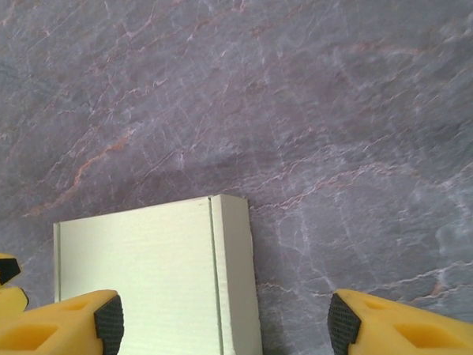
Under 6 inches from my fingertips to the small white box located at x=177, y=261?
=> Yes.
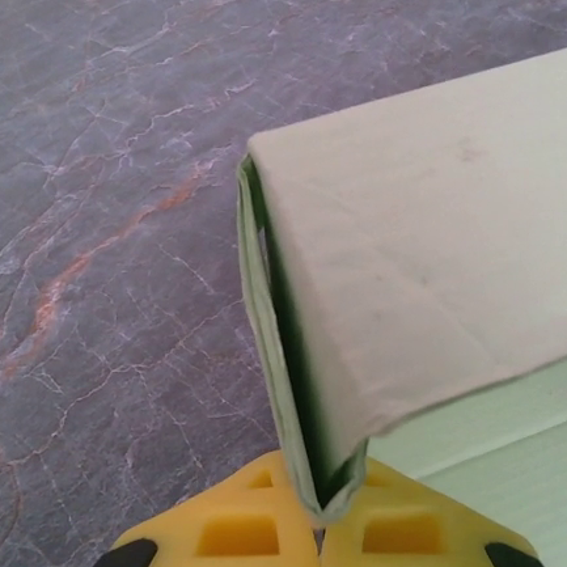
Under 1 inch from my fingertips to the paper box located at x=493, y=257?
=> No.
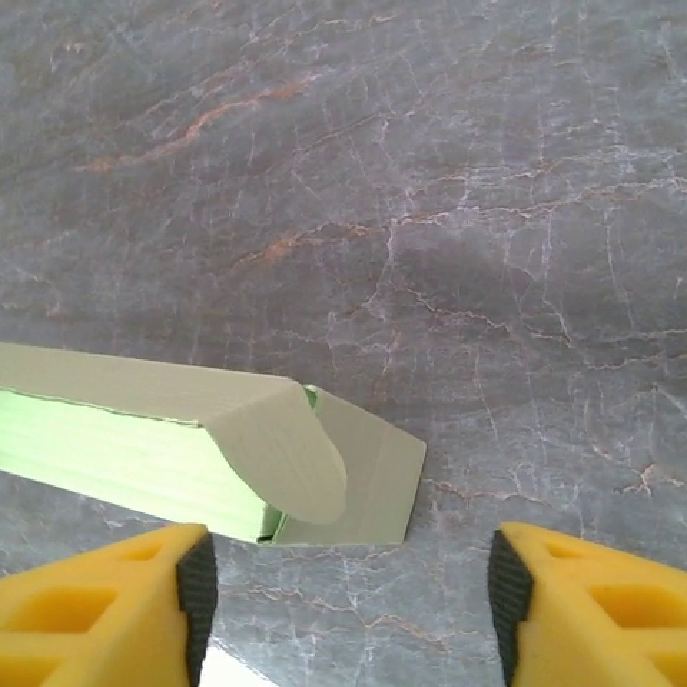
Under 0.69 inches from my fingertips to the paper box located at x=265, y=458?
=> No.
